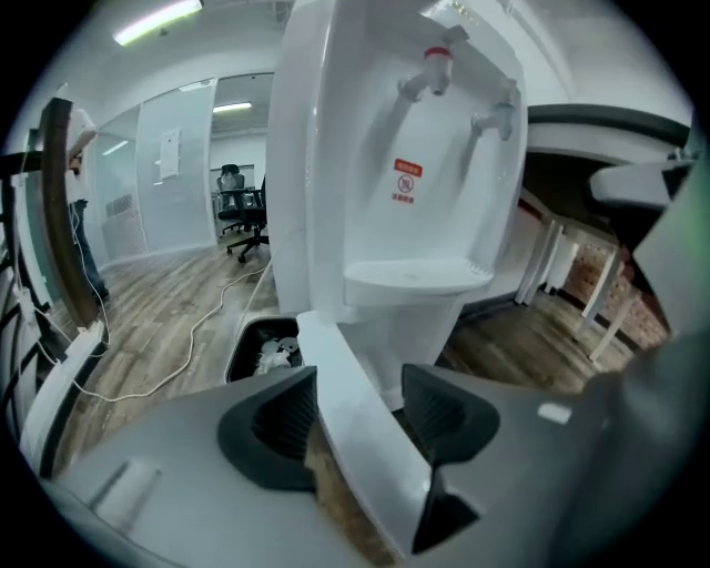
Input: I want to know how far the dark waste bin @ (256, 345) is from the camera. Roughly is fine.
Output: The depth is 0.43 meters.
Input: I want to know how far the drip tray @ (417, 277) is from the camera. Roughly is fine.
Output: The depth is 0.17 meters.
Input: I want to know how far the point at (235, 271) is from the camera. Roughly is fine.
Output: The depth is 1.09 meters.
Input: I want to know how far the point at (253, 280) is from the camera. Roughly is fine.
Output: The depth is 1.00 meters.
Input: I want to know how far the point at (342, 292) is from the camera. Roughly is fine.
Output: The depth is 0.16 meters.
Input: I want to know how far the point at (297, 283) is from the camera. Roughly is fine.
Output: The depth is 0.42 meters.
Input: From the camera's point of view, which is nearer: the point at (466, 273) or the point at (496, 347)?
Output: The point at (466, 273), by the look of it.
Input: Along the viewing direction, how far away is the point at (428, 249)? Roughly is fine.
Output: 0.21 meters.
